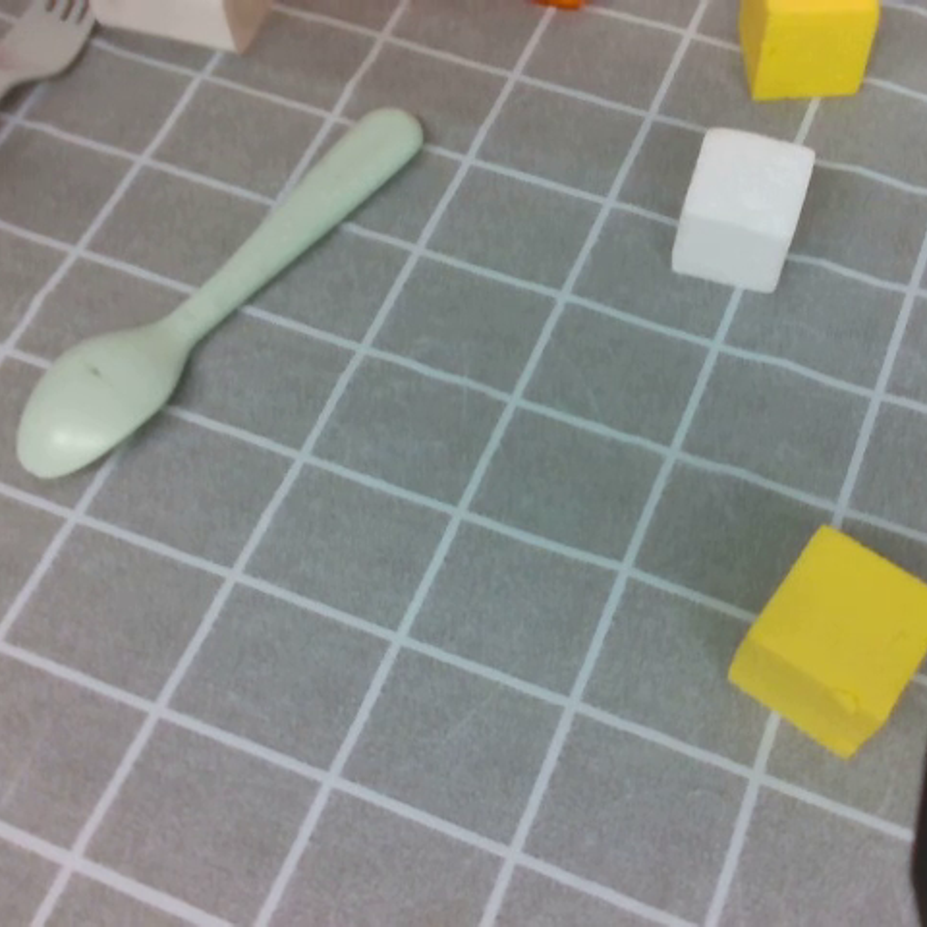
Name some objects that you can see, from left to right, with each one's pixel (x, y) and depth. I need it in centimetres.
- green spoon: [103, 389], 31.6 cm
- white block: [740, 215], 32.9 cm
- yellow block: [792, 49], 36.5 cm

